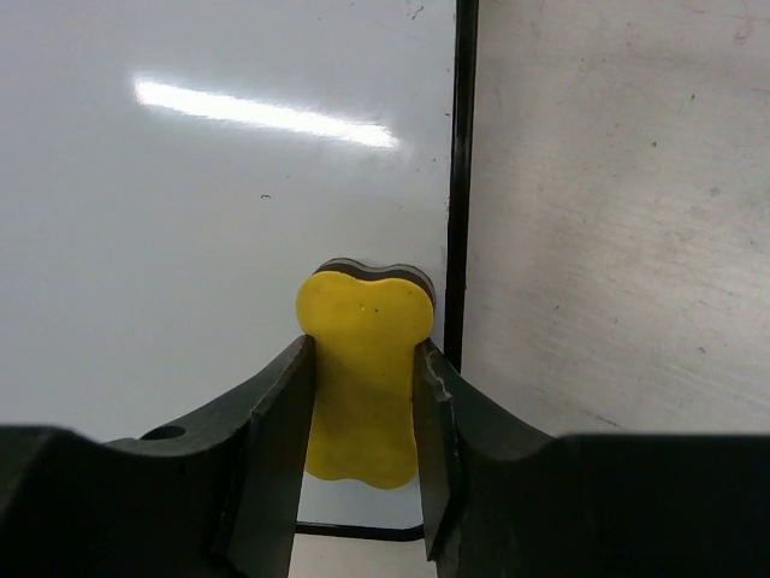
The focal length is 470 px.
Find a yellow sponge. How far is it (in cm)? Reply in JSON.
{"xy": [367, 316], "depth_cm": 13.8}
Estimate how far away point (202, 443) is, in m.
0.066
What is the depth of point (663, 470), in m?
0.033
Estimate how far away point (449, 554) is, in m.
0.079
